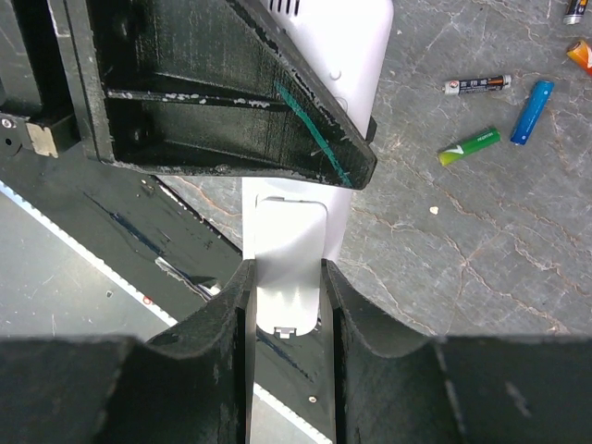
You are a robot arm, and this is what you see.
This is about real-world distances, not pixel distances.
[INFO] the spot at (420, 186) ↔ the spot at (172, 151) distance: 22 cm
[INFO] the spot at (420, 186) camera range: 29 cm
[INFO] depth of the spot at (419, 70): 26 cm
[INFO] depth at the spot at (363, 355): 6 cm
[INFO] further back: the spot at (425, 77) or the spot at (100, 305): the spot at (100, 305)
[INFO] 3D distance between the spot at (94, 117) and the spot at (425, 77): 23 cm
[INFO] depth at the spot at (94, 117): 10 cm
